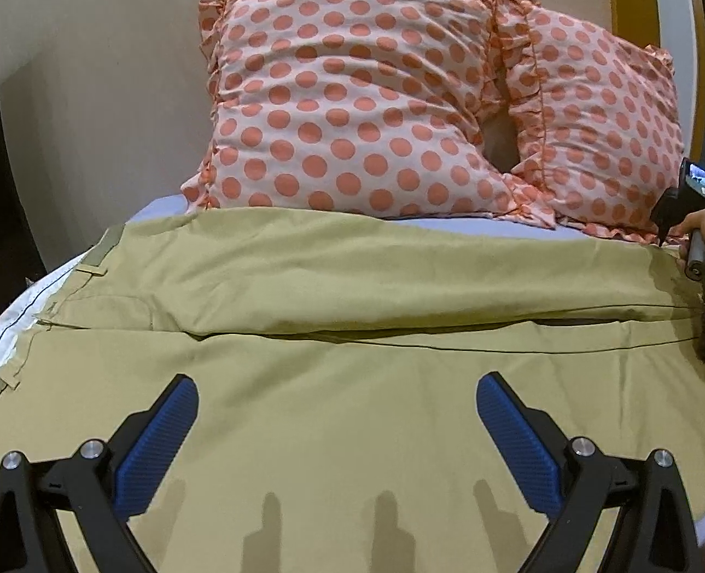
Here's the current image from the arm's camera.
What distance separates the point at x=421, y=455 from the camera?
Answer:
about 0.161 m
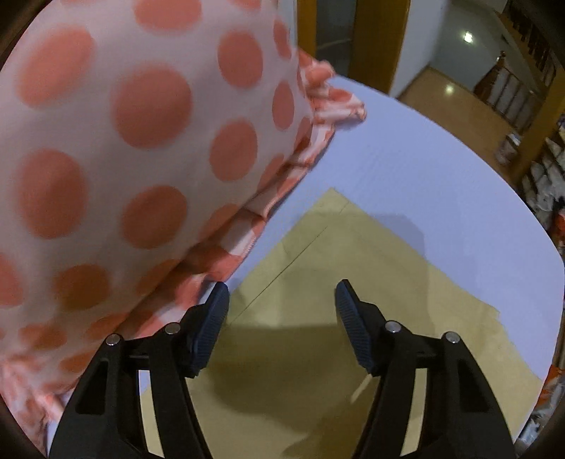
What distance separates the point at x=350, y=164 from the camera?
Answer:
about 0.155 m
